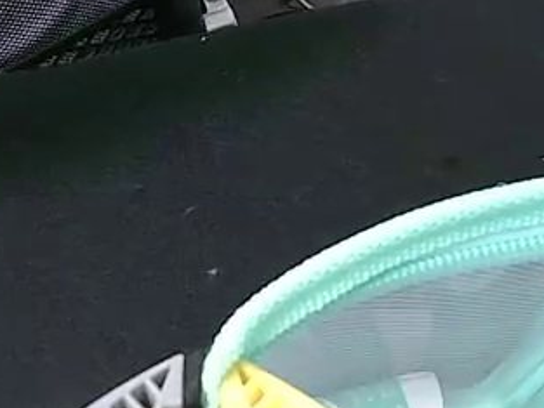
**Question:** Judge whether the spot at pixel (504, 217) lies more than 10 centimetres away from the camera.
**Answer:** yes

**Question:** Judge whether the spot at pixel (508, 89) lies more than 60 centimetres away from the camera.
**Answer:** no

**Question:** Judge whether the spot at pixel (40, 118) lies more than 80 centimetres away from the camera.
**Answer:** no

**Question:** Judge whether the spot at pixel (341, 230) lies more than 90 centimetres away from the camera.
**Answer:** no

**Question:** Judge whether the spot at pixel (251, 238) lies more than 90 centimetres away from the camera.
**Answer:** no

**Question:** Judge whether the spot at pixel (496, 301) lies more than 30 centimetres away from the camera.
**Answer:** no

